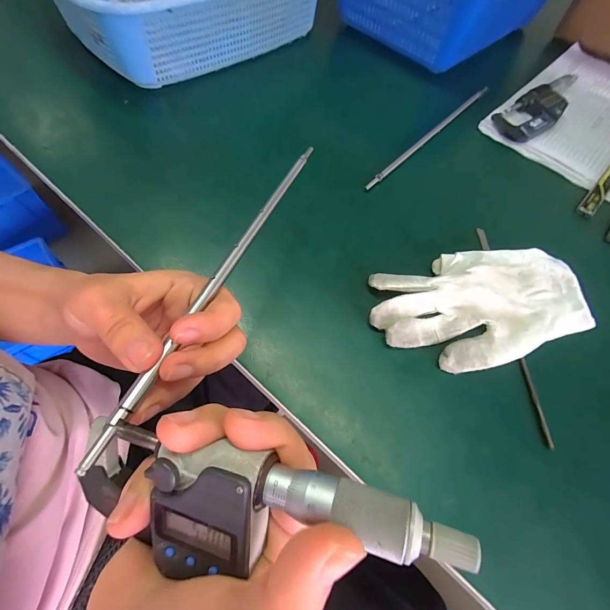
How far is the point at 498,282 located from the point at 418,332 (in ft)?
0.289

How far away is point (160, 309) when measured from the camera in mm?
197

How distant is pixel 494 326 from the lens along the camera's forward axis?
10.22 inches

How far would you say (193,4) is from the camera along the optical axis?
1.079ft

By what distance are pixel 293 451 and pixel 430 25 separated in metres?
0.515

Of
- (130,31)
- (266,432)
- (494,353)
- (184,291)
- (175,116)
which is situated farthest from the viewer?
(175,116)

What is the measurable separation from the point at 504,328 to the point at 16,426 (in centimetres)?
35.8

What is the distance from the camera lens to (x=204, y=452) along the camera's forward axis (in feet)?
0.408

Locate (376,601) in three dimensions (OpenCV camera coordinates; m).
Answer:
(0.078, 0.324, 0.354)

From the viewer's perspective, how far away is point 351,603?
0.350 meters

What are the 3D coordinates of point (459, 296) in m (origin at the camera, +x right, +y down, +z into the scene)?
(0.129, -0.007, 0.268)

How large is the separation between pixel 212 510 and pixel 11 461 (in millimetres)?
176

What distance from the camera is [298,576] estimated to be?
0.092m

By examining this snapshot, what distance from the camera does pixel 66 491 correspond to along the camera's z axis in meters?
0.248

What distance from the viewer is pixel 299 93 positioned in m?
0.505

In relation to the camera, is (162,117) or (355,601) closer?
(355,601)

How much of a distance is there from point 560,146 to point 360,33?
320 millimetres

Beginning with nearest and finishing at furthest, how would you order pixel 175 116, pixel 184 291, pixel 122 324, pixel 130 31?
pixel 122 324 → pixel 184 291 → pixel 130 31 → pixel 175 116

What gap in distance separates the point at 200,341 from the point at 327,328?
0.123m

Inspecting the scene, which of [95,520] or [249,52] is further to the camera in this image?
[249,52]

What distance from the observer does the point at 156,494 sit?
0.122 meters

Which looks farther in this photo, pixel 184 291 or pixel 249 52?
pixel 249 52

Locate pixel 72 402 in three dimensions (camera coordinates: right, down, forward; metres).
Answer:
(-0.204, 0.086, 0.290)
